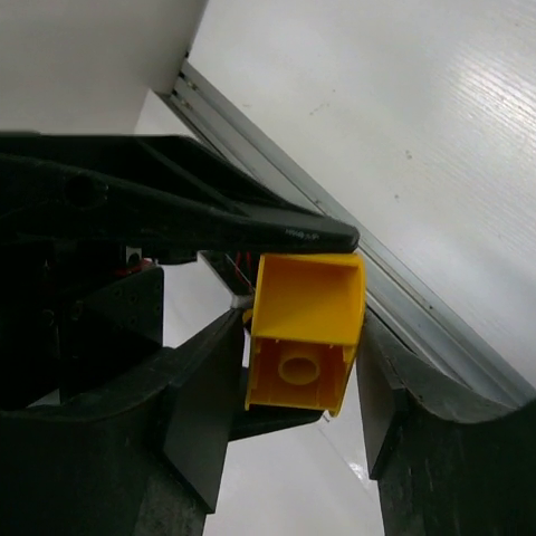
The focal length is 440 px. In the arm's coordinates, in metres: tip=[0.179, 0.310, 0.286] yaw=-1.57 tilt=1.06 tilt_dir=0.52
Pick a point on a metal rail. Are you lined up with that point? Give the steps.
Metal rail: at (418, 302)
Where the gripper would land, going straight down: (529, 285)
Gap right in the image ≈ -0.099 m
Gap up in the image ≈ -0.019 m
Image right, in the arm's axes = (cos(yaw), sin(yaw)) = (cos(-1.57), sin(-1.57)) = (0.001, -1.000)
Image up, in the arm's axes = (-sin(yaw), cos(yaw)) = (1.000, 0.001)
Move = gap right × image right + gap up × image up = -0.099 × (0.001, -1.000) + (-0.019) × (1.000, 0.001) = (-0.019, 0.099) m
Goal = tip + move = (0.179, 0.310) + (-0.019, 0.099) = (0.160, 0.409) m
Length of the move = √((-0.019)² + 0.099²) = 0.101 m
Lined up (within 0.02 m)? 0.101 ≥ 0.02, so no
